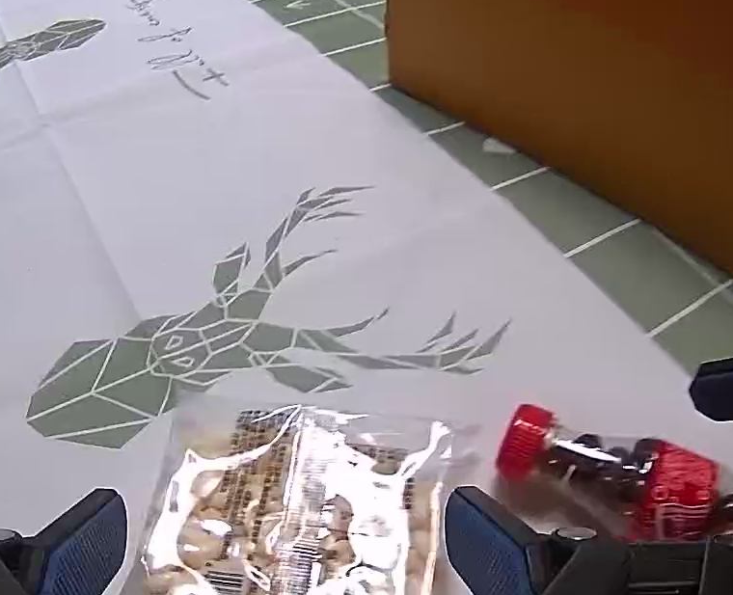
Of the spot at pixel (388,241) and the spot at pixel (578,493), the camera is closer to the spot at pixel (578,493).
The scene depth at the spot at pixel (457,254) is 27.4 cm.
The spot at pixel (163,444) has a depth from the camera of 21.2 cm.
